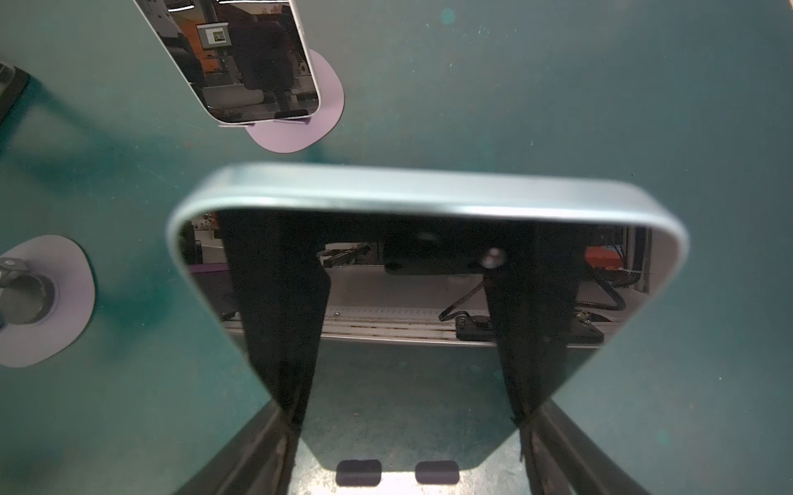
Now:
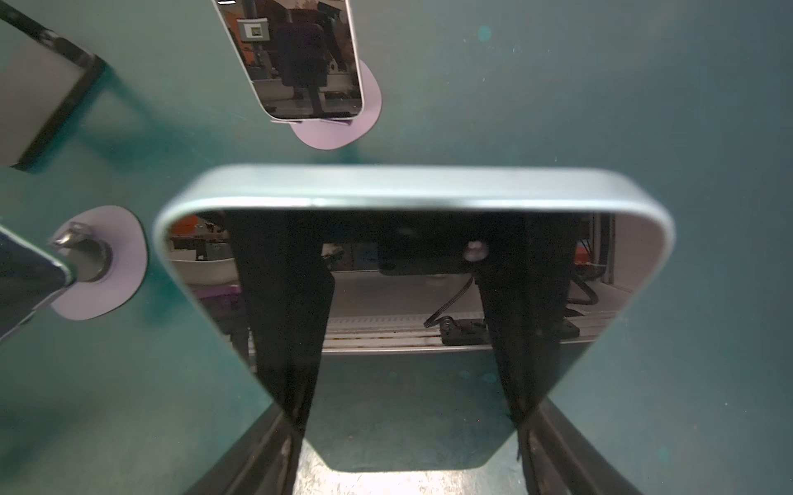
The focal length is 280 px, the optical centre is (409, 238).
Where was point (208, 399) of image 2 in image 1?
[178, 437]
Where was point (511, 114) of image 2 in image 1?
[481, 100]
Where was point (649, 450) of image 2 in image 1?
[647, 435]
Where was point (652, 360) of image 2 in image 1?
[644, 342]
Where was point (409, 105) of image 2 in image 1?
[374, 98]
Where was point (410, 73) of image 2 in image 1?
[372, 64]
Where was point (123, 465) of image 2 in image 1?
out of view
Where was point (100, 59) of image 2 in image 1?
[23, 72]
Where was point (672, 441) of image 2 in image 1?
[669, 422]
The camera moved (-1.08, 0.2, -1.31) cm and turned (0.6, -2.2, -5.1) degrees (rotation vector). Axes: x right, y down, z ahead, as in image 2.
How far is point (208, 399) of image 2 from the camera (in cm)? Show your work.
In image 1: (178, 437)
Lens distortion: small, but non-square pixels can throw off triangulation
Depth ~ 20.4 cm
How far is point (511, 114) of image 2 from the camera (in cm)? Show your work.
In image 1: (481, 100)
Lens distortion: small, but non-square pixels can throw off triangulation
Depth ~ 23.8 cm
